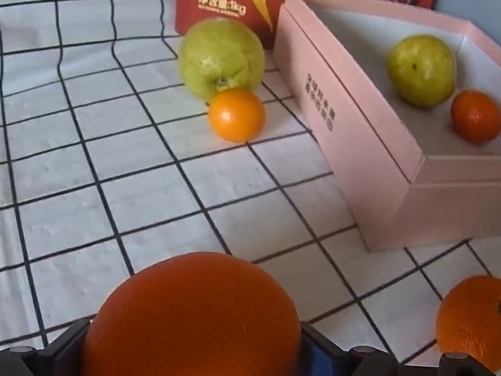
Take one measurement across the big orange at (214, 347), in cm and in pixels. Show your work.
Real size ≈ 5.8 cm
Edge pixels: (82, 356), (299, 342)
Size in pixels = √((299 - 82)² + (356 - 342)²) = 217 px
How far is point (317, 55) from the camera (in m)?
0.240
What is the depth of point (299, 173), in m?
0.242
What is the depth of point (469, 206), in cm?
18.8
